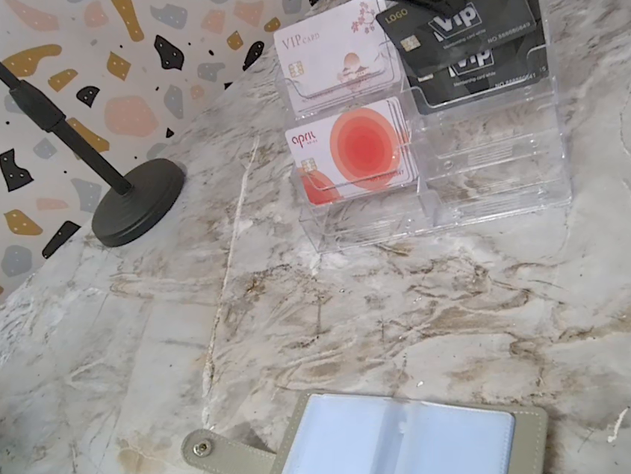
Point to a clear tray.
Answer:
(492, 185)

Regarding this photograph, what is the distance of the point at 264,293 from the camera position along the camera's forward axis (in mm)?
415

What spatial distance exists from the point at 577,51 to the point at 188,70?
0.526 metres

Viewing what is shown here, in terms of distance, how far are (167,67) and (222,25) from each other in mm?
94

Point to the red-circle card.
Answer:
[359,152]

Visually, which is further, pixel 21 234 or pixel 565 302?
pixel 21 234

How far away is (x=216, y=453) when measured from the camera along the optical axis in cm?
33.6

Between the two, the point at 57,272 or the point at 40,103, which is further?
the point at 57,272

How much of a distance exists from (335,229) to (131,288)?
0.228 meters

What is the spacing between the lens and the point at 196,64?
2.490 feet

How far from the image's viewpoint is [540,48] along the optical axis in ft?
0.994

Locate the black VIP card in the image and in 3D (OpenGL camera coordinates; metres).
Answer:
(464,19), at (0.091, 0.121, -0.305)

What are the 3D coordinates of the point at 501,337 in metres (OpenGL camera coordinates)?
(0.110, -0.055, -0.277)

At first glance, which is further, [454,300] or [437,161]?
[437,161]

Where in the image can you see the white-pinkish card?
(331, 54)

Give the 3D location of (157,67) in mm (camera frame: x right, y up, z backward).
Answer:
(-196, 201, -736)

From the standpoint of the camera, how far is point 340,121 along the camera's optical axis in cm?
37.1

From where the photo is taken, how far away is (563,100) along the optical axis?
370 mm

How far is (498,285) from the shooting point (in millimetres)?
300

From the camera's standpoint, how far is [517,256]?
30.5 centimetres

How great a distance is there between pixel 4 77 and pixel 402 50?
0.382 m
